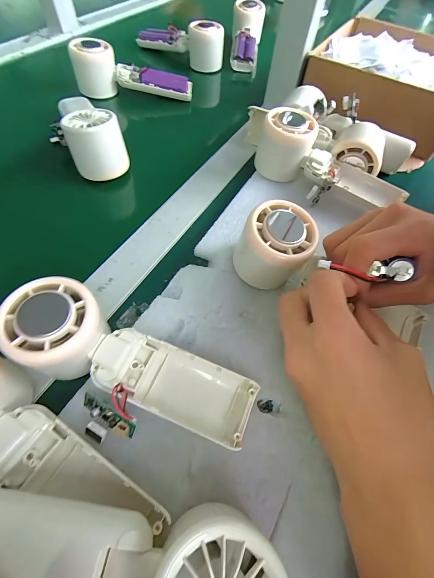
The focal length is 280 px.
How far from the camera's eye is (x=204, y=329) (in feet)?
0.717

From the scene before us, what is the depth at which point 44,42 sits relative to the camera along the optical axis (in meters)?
0.489

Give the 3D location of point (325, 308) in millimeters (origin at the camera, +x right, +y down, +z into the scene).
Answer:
(58, 10, 147)

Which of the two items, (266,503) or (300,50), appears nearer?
(266,503)

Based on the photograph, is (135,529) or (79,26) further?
(79,26)

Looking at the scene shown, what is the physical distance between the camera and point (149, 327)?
216 mm

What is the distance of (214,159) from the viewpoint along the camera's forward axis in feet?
1.124

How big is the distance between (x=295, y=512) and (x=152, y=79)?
0.514 metres

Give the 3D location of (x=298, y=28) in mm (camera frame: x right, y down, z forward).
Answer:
(192, -612, 651)

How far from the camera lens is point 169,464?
169 mm

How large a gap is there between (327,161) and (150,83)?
284 millimetres

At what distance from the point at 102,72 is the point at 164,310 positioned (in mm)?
370

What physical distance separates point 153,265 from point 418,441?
221 mm

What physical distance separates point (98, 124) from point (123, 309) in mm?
186

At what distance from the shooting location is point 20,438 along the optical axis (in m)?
0.151

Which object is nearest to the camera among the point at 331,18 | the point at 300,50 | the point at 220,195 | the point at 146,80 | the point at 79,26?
the point at 220,195

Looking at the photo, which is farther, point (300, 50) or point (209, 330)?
point (300, 50)

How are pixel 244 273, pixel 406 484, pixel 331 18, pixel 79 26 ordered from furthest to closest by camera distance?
1. pixel 331 18
2. pixel 79 26
3. pixel 244 273
4. pixel 406 484

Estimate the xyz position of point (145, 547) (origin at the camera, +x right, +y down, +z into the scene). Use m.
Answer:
(-0.031, 0.112, 0.120)

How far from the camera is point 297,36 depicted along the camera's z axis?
67.7cm

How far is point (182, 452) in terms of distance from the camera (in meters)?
0.175

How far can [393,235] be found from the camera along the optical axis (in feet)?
0.568
